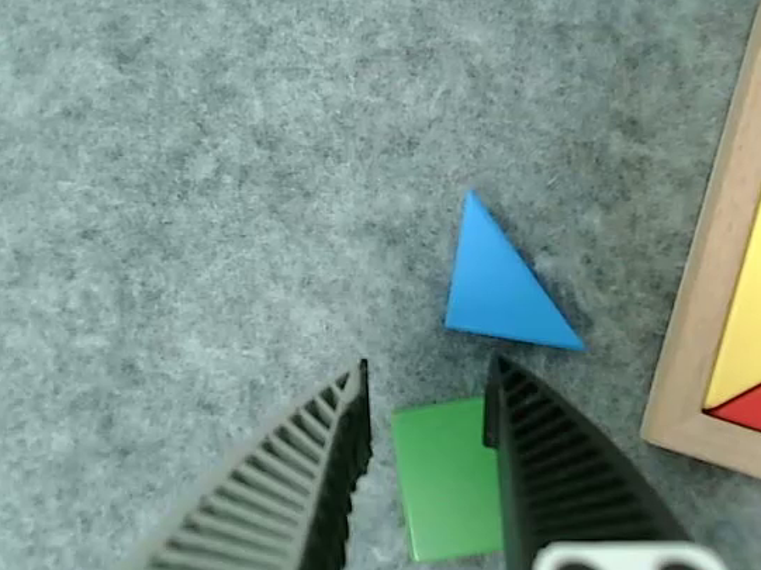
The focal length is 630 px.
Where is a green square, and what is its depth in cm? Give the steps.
Location: (445, 466)
Edge pixels: (438, 404), (461, 554)
Apparent size = √((461 - 438)² + (554 - 404)²) = 152 px
True size ≈ 3.5 cm
Depth = focal length · true size / apparent size = 630 · 3.5 / 152 = 14.5 cm
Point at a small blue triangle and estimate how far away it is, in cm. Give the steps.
Location: (498, 299)
Edge pixels: (447, 327), (528, 269)
Apparent size = √((528 - 447)² + (327 - 269)²) = 100 px
True size ≈ 2.5 cm
Depth = focal length · true size / apparent size = 630 · 2.5 / 100 = 15.8 cm
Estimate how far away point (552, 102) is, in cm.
17.0
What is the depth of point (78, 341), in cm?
16.2
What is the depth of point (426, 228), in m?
0.166
